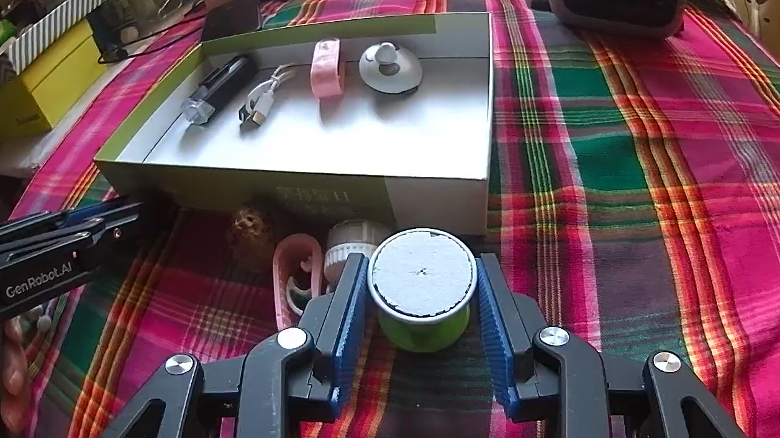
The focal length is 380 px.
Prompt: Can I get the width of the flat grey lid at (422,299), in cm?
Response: 3.3 cm

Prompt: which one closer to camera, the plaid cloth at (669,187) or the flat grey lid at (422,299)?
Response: the flat grey lid

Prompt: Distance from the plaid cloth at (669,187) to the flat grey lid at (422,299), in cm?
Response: 13.9 cm

